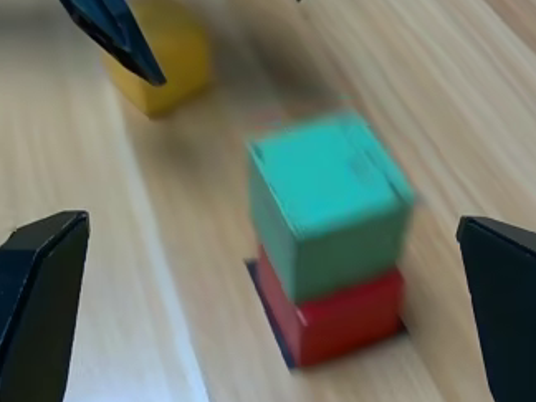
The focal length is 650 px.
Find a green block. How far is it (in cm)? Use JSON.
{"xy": [333, 197], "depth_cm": 19.3}
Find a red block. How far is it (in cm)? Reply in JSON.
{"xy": [354, 316], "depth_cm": 22.6}
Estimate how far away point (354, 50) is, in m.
0.351
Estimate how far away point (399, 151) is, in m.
0.305
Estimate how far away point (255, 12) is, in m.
0.379
